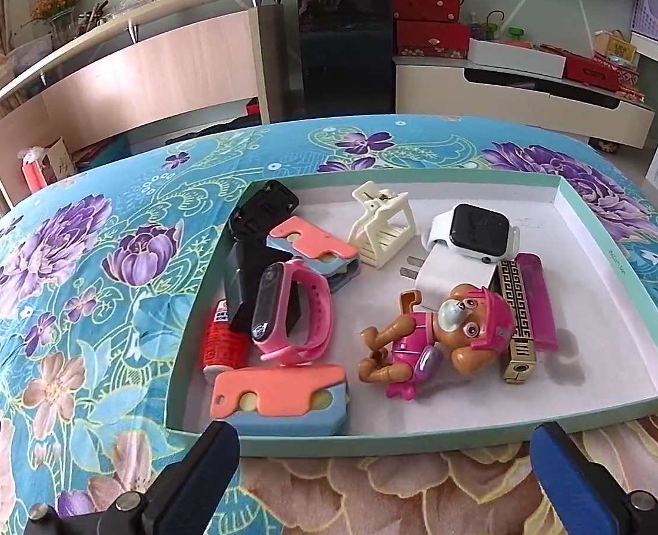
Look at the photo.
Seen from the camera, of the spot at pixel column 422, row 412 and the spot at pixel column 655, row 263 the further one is the spot at pixel column 655, row 263.
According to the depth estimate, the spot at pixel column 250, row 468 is one hundred sixty millimetres from the camera.
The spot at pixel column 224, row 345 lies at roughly one hundred ninety-five millimetres from the camera.
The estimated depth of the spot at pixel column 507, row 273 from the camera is one hundred ninety-nine millimetres.
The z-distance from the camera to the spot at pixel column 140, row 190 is four hundred millimetres.
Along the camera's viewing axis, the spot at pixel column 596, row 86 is one thousand one hundred sixty-nine millimetres out.
